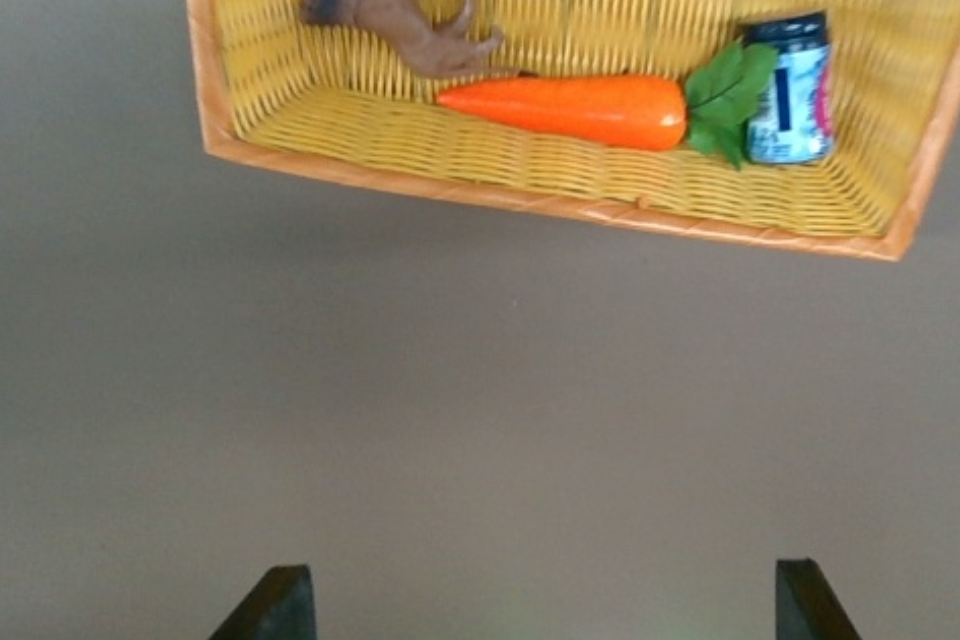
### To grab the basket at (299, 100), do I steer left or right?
Left.

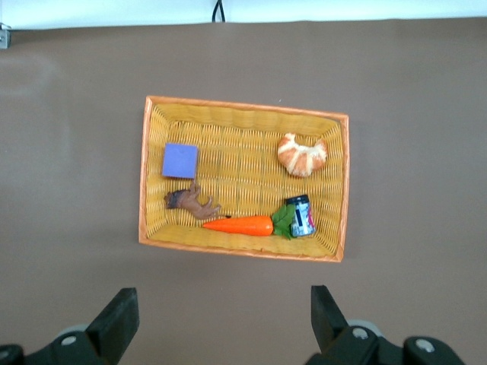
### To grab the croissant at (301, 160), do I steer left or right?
Right.

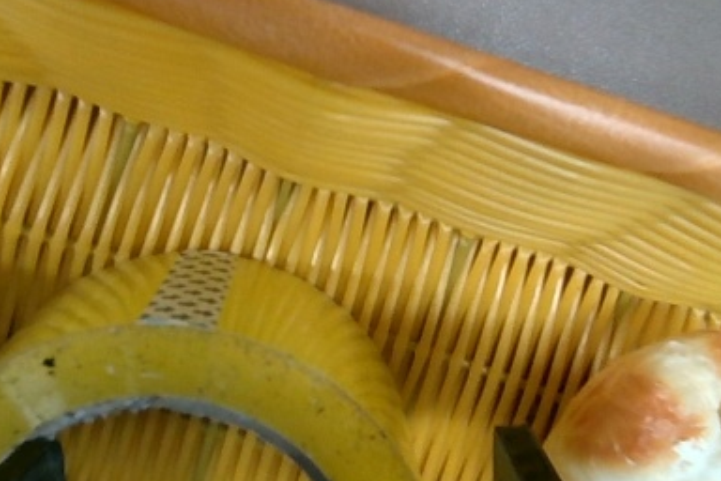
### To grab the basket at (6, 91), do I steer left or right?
Left.

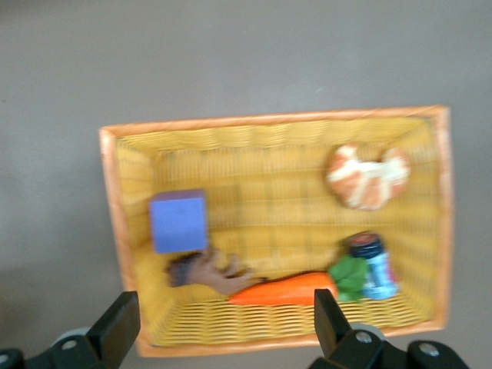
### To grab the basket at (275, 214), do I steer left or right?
Right.

